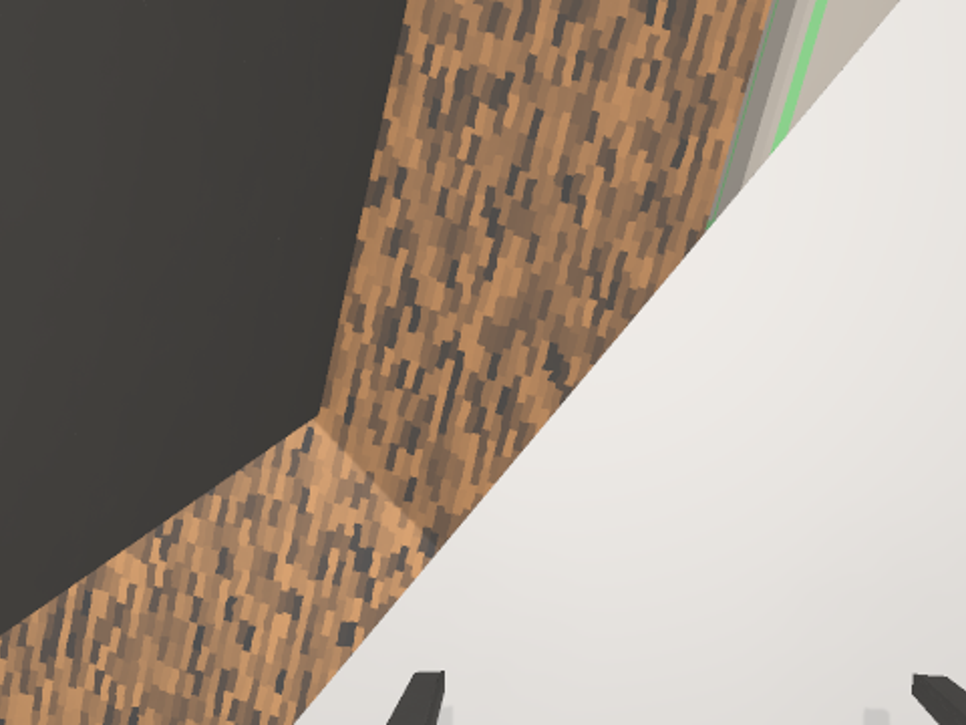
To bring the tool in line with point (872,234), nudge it right.
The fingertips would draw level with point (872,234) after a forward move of 1.7 centimeters.
